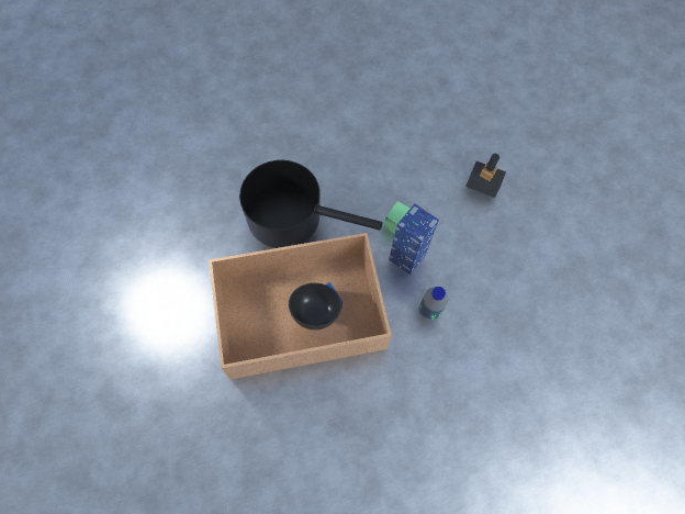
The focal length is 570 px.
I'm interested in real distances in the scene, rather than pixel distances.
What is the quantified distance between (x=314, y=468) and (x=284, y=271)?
0.478 m

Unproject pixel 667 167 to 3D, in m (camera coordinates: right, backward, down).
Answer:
(0.917, -1.602, -0.252)

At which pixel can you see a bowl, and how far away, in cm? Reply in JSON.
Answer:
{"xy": [314, 305], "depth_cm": 135.2}

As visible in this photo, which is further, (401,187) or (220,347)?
(401,187)

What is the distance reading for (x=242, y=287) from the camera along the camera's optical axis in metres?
1.431

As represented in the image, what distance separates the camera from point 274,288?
4.698ft

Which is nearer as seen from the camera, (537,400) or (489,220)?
(537,400)

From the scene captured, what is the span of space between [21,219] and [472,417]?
1.253 metres

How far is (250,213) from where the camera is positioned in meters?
1.513

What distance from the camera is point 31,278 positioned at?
1433 millimetres

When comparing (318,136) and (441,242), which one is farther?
(318,136)

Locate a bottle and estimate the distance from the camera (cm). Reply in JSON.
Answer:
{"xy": [433, 303], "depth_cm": 132.1}

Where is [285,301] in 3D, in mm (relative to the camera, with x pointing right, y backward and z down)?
(-141, -1419, 111)

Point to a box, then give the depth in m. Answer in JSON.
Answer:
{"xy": [413, 238], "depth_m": 1.287}

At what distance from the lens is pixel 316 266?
145.8cm

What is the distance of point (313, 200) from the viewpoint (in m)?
1.533

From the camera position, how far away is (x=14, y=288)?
4.665ft

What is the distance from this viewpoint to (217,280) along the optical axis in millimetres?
1381

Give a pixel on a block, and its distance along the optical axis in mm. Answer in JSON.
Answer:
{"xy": [484, 183], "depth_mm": 1516}

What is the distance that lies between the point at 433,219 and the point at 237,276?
511 millimetres

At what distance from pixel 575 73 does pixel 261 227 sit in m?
1.087
